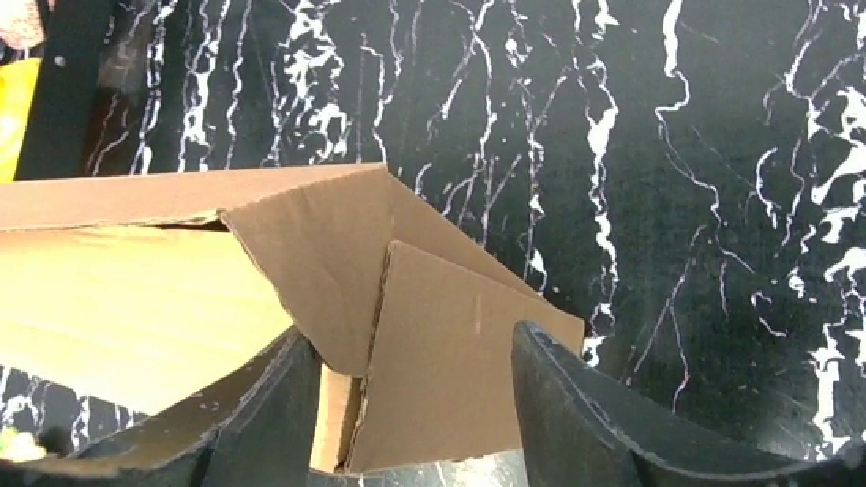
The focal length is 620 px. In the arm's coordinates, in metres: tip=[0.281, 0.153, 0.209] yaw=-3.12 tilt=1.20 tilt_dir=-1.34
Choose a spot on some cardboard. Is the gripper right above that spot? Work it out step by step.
Cardboard: pixel (109, 286)
Going straight down, the gripper lands at: (595, 383)
Gap right in the picture ≈ -0.129 m
Gap up in the picture ≈ 0.027 m
Picture right, in the arm's axes = (cos(yaw), sin(yaw)) = (cos(-3.12), sin(-3.12)) = (-1.000, -0.022)
Picture up, in the arm's axes = (-sin(yaw), cos(yaw)) = (0.022, -1.000)
Move = gap right * picture right + gap up * picture up = -0.129 * (-1.000, -0.022) + 0.027 * (0.022, -1.000) = (0.130, -0.024) m
Target = tip + move = (0.281, 0.153) + (0.130, -0.024) = (0.411, 0.129) m
Distance to move = sqrt(0.130^2 + (-0.024)^2) = 0.132 m
Lined up (within 0.02 m)? 0.132 >= 0.02, so no
